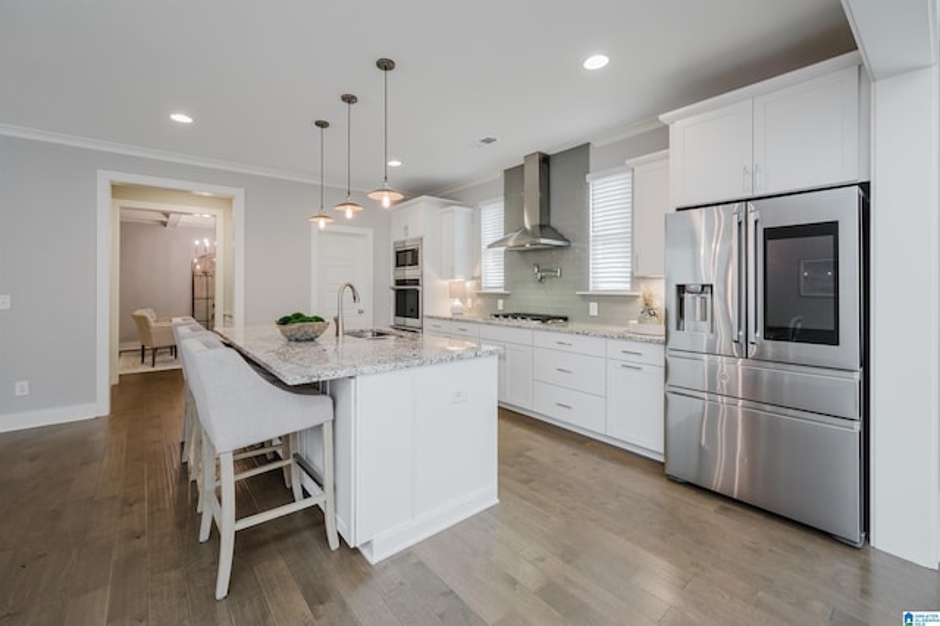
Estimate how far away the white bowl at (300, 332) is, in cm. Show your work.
Endpoints: (278, 328), (329, 326)
True span ≈ 31.9 cm
Span in the image = √((329 − 278)² + (328 − 326)²) = 51 px
Focal length ≈ 430 px
Depth = focal length × true span ÷ span in the image = 430 × 31.9 ÷ 51 = 269.0 cm
